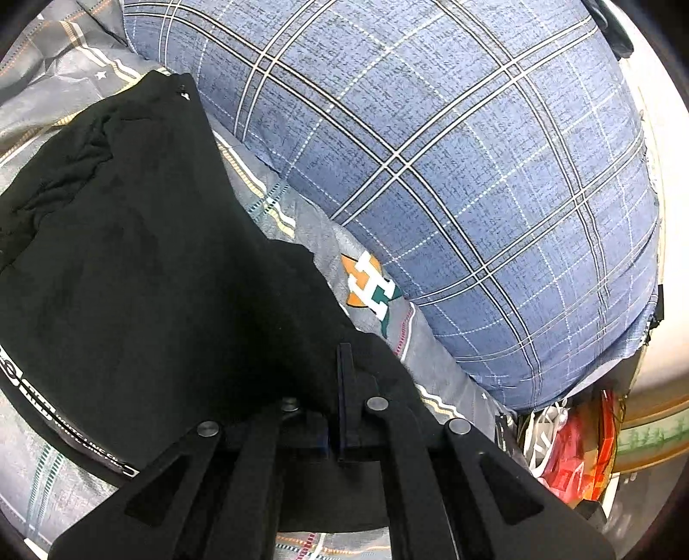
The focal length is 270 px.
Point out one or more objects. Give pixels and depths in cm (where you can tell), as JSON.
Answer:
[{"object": "grey patterned sheet", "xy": [301, 224], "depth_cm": 25.2}, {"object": "large blue plaid pillow", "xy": [452, 172], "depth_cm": 21.4}, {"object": "black pants", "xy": [142, 267]}]

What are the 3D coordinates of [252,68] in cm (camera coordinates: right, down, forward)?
(-7.5, -20.0, 18.1)

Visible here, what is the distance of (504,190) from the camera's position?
0.687 feet

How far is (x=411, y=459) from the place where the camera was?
55 millimetres

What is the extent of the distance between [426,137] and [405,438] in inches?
8.98

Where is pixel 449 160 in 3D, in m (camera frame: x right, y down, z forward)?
(0.107, -0.111, 0.208)

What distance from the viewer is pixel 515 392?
1.372 feet

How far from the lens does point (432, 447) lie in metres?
0.065

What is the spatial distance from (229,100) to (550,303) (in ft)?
1.503

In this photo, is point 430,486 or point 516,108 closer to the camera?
point 430,486

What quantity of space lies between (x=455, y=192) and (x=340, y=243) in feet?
0.441

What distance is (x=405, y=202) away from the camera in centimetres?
24.5

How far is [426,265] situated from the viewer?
28.9 centimetres

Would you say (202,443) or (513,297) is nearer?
(202,443)

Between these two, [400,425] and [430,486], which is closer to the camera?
[430,486]

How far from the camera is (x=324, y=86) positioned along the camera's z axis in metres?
0.186

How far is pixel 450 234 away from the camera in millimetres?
253

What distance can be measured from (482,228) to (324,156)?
6.91 inches
